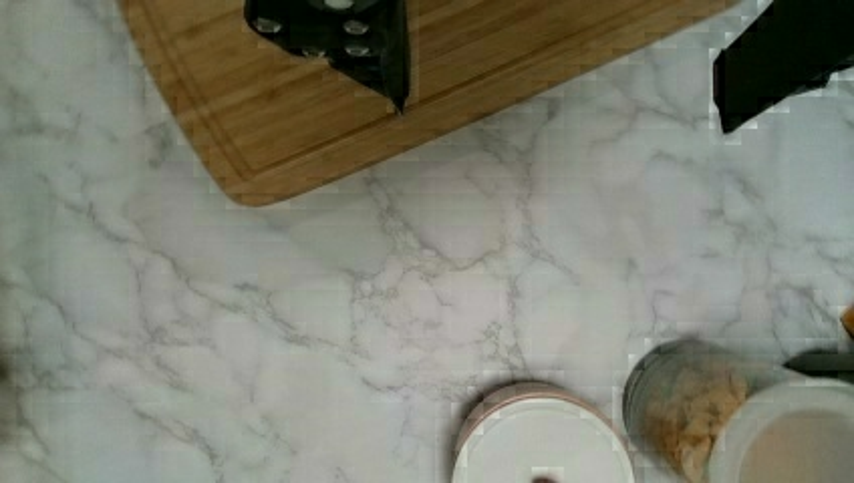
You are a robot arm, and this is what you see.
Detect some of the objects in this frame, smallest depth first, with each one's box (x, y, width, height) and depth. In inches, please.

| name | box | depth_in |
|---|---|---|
| clear jar | [622, 338, 184, 145] | 14.6 |
| round white lid container | [453, 396, 181, 87] | 14.9 |
| wooden cutting board | [123, 0, 612, 205] | 16.4 |

